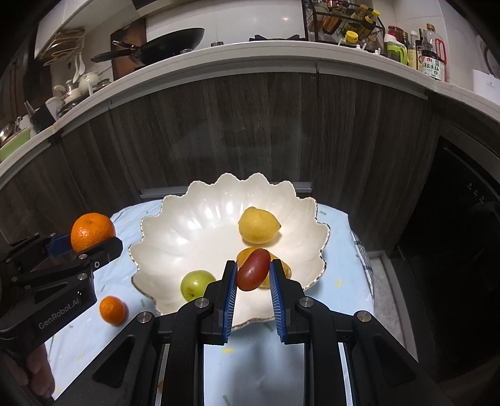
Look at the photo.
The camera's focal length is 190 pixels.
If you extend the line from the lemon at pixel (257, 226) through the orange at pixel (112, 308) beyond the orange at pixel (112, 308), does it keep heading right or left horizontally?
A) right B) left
B
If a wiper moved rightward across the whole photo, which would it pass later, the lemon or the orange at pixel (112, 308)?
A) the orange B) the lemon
B
